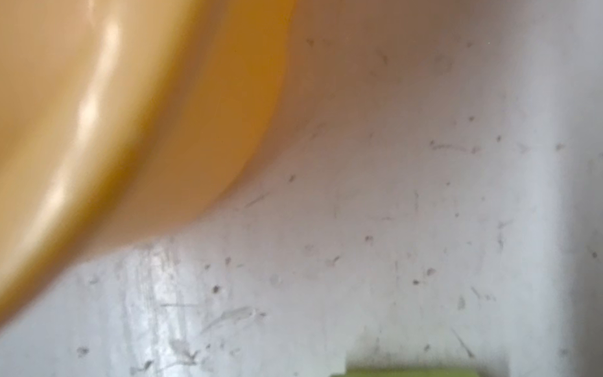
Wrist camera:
Input: Is the point at (x=282, y=210) more distant from the camera than 20 centimeters? (Y/N)
Output: N
Input: Work out how far the point at (x=352, y=97) is from the camera's viewpoint. In cm, please. Number only.
Output: 9.6
Input: Let me check the distance from the point at (x=419, y=128) to the point at (x=282, y=210). In cm, please. Number only.
Output: 3.4
Input: Would you say the point at (x=449, y=62) lies more than 21 centimeters from where the camera is? (Y/N)
Output: N
Input: Along the viewing direction, how far away is the point at (x=234, y=366) in cm? Number only.
Output: 9.9
